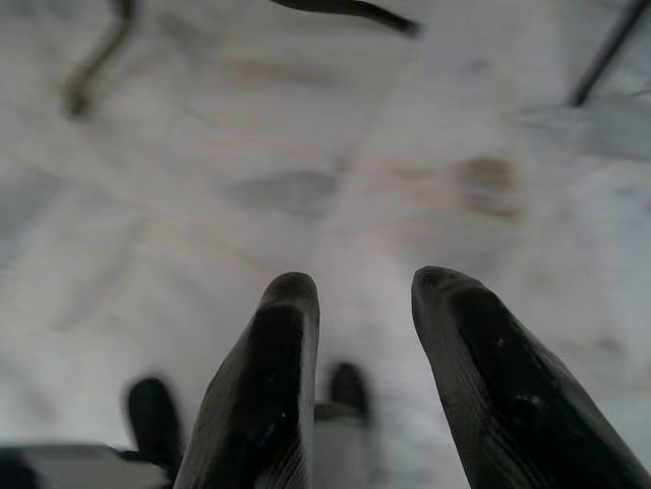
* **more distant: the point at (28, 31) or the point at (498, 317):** the point at (28, 31)
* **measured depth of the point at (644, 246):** 68.3 cm
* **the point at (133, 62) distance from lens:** 79.4 cm
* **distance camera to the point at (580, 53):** 75.1 cm
